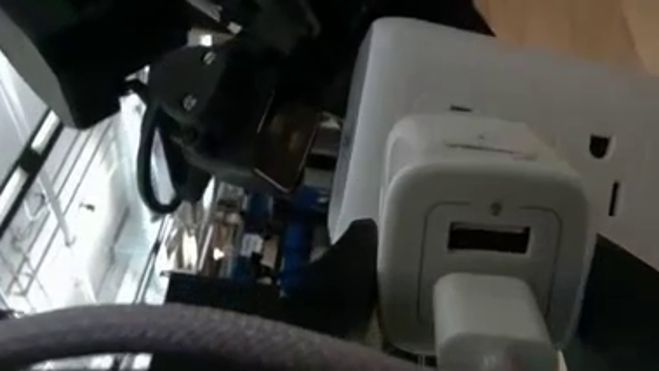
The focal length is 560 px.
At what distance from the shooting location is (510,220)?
7.5 centimetres

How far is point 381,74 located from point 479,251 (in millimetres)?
66

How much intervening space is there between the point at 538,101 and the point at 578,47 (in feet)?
0.714

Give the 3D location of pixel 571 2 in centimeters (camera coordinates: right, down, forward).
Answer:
(15.1, -11.4, 32.8)

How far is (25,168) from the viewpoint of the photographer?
377.7 cm

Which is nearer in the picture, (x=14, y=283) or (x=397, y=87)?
(x=397, y=87)

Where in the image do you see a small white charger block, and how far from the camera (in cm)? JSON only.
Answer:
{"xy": [477, 236], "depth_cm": 7.6}

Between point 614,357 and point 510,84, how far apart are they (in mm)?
74

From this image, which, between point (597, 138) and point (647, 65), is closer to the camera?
point (597, 138)

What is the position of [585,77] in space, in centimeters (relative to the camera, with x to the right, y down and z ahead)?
(6.1, -2.6, 12.7)

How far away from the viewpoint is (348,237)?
3.72 inches

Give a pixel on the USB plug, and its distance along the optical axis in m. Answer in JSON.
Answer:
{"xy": [492, 331], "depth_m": 0.067}

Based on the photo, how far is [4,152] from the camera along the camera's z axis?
3.685 m

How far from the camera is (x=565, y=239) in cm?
7.5

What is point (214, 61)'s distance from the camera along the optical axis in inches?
7.84

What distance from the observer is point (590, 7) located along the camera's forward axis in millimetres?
301

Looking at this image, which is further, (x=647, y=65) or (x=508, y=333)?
(x=647, y=65)

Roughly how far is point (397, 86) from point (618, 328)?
0.258 feet

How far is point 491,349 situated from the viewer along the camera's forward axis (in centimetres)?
6.7
